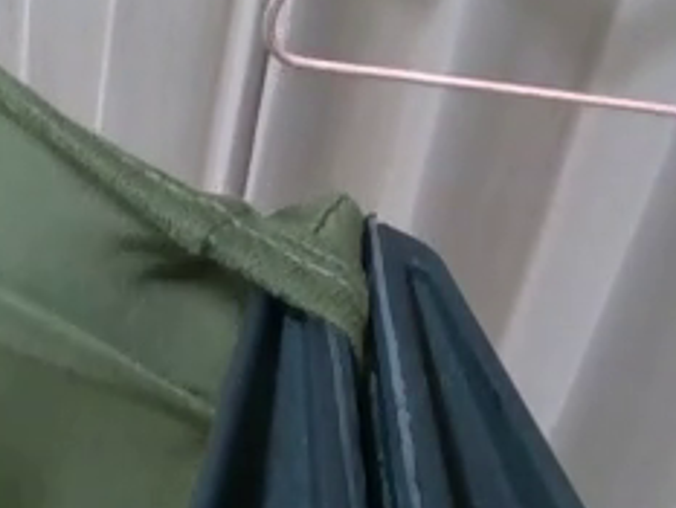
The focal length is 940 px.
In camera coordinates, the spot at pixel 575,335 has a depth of 78.7 cm.
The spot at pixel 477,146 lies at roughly 72.9 cm from the camera.
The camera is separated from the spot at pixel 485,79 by 70.0 cm.
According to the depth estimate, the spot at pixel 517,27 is 68.0 cm from the camera.
